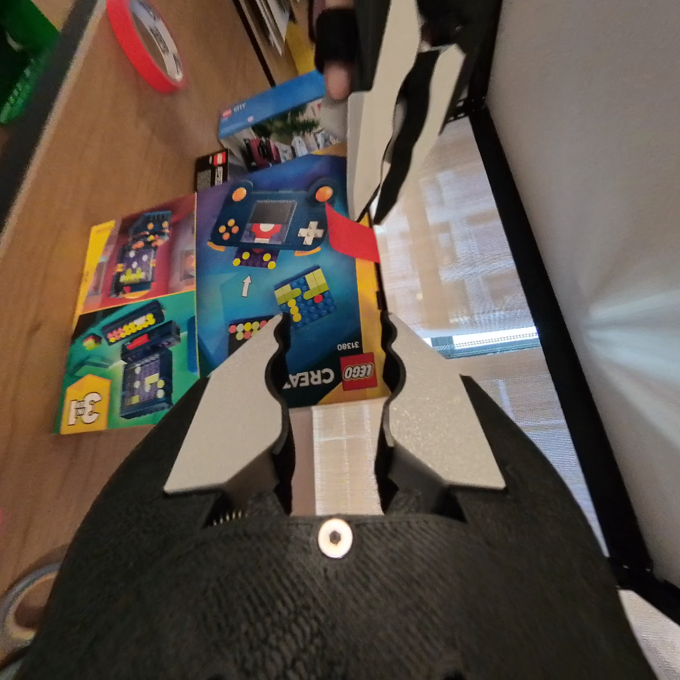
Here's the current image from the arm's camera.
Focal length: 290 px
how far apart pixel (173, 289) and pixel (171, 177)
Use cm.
26.7cm or so.
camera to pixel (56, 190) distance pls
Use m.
0.248m from the camera.
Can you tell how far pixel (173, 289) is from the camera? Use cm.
Roughly 21.7cm.
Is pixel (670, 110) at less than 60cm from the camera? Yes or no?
Yes.
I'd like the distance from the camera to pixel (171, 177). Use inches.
I'd estimate 15.1in.
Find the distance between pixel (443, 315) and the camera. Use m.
Close to 0.718m.
